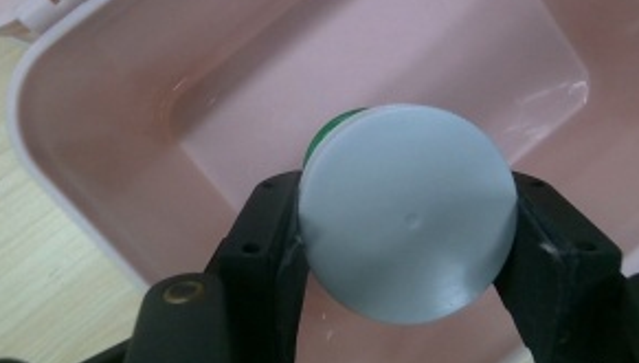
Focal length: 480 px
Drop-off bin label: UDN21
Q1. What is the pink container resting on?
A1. The pink container is resting on a light wood-look surface.

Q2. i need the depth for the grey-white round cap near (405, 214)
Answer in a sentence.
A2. The picture puts the grey-white round cap near (405, 214) at a depth of 8.3 centimeters.

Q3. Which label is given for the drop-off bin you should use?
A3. UDN21

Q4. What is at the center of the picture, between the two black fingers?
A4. It is a round object with a pale grey-white top and a bit of green showing at its side.

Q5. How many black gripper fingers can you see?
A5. Two black gripper fingers are visible.

